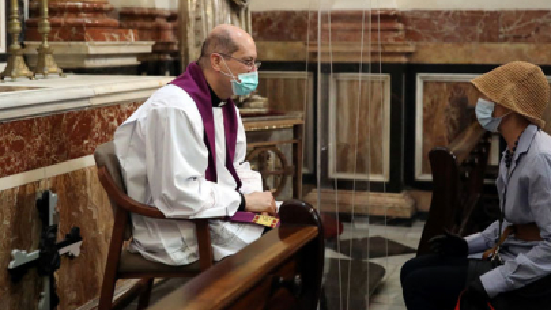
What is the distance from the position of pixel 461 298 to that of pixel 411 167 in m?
3.79

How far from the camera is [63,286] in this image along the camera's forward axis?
12.8 feet

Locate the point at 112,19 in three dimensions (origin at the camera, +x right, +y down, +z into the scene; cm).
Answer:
(-95, -79, 524)

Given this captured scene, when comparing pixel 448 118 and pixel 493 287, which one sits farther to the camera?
pixel 448 118

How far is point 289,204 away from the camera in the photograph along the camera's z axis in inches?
97.2

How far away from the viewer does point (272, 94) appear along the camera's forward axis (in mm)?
6907

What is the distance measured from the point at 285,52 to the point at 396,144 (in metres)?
1.14

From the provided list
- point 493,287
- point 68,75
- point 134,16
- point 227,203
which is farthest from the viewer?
point 134,16

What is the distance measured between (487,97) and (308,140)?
0.78 meters

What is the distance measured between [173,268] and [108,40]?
2.16m

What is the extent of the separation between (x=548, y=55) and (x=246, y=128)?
2.22 m

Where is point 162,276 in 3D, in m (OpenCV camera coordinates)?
(-0.42, 0.45, 3.36)

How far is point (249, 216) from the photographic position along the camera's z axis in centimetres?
342

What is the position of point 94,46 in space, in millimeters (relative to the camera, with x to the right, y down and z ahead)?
(-995, -596, 4979)

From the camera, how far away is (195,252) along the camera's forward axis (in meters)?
3.37

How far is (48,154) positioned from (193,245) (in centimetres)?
80

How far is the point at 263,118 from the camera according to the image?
19.1ft

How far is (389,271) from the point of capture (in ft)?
16.8

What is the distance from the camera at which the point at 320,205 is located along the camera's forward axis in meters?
3.21

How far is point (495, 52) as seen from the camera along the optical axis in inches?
249

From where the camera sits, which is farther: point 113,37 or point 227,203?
point 113,37

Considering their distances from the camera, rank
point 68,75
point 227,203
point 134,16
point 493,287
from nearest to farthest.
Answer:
point 493,287 < point 227,203 < point 68,75 < point 134,16

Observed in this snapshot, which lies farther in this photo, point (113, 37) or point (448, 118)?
point (448, 118)
